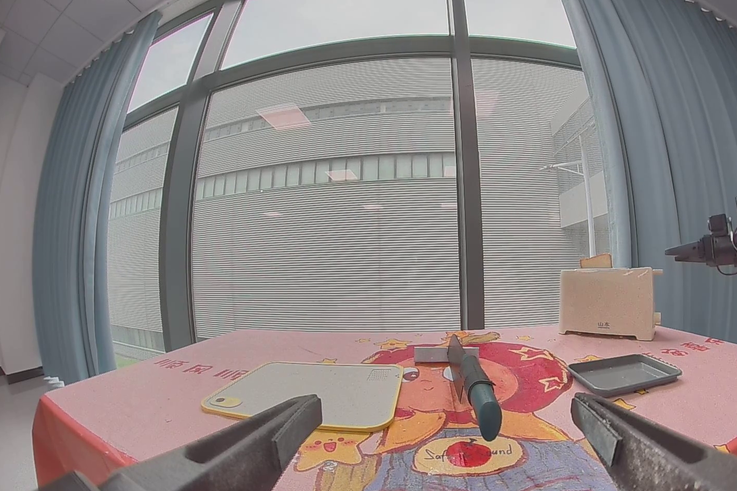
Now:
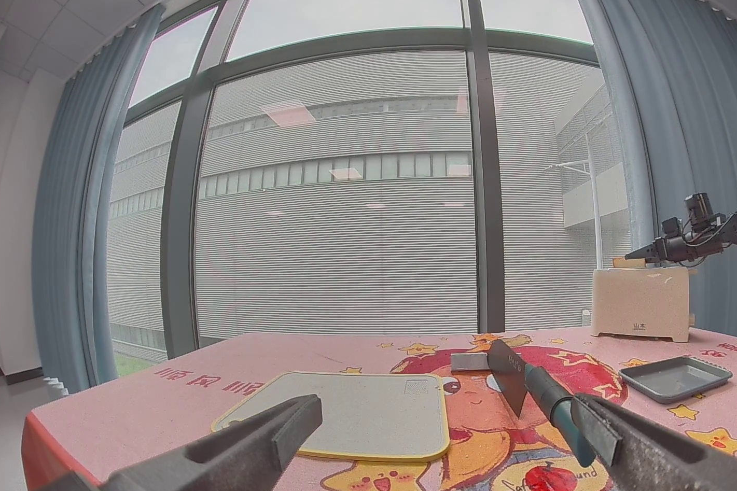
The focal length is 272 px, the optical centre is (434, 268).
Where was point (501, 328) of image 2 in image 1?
[480, 326]
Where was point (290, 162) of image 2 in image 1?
[287, 163]
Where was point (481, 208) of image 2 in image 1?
[462, 208]
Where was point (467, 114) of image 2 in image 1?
[453, 117]
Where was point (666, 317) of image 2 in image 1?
[630, 316]
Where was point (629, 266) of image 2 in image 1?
[596, 267]
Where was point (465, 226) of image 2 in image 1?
[448, 229]
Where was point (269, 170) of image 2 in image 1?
[266, 171]
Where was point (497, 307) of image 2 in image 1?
[476, 305]
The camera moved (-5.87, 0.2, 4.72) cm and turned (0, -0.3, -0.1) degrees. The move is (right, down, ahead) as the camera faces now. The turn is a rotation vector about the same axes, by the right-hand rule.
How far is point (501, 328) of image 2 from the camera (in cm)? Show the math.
Match in image 1: (480, 326)
Lens distortion: small
Without the rotation = (480, 326) rotated by (0, 0.3, 0.1) degrees = (481, 326)
Parallax in x = 481 - 501 = -20 px
Pixels from centre = 481 - 434 = 47 px
Depth = (focal length × move right - pixels from centre × move ahead) / parallax = (272 × (-5.87) - 47 × 4.72) / (-20) = (-1596.64 - 221.84) / (-20) = -1818.48 / (-20) = 90.9 cm
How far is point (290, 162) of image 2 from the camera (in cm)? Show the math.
Match in image 1: (287, 163)
Lens distortion: too large to triangulate
Depth by eye ≈ 107.2 cm
